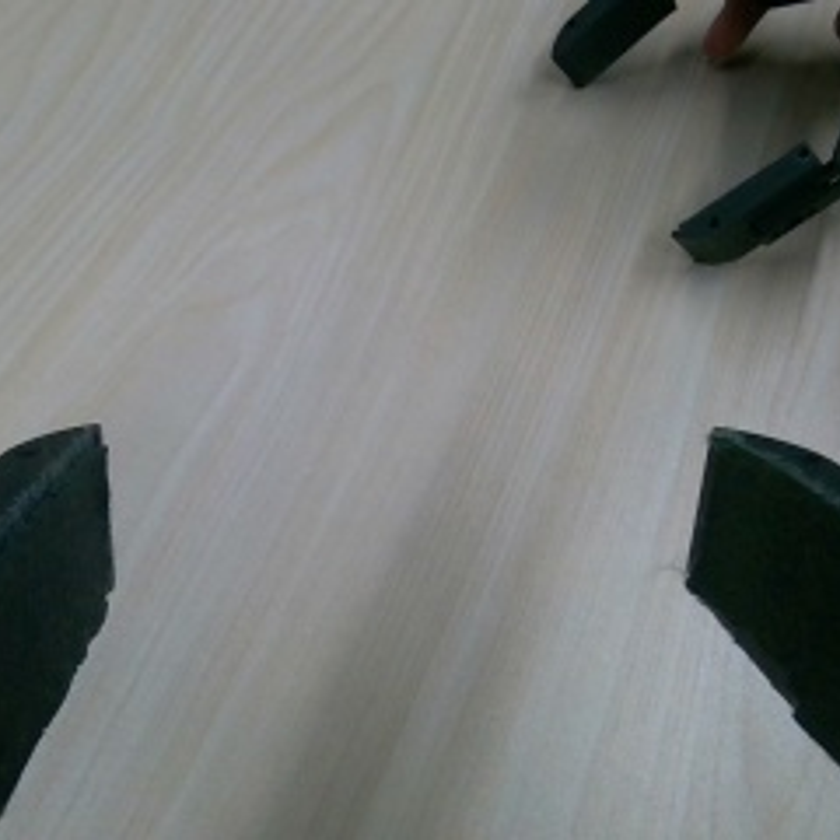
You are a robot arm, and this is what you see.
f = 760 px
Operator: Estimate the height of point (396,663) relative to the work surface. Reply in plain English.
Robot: Relative to the work surface, the height of point (396,663) is 0 cm.
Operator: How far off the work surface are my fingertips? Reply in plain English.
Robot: The tool tip's height over the work surface is 8 cm.
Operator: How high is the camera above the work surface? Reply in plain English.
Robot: The lens's height over the work surface is 19 cm.
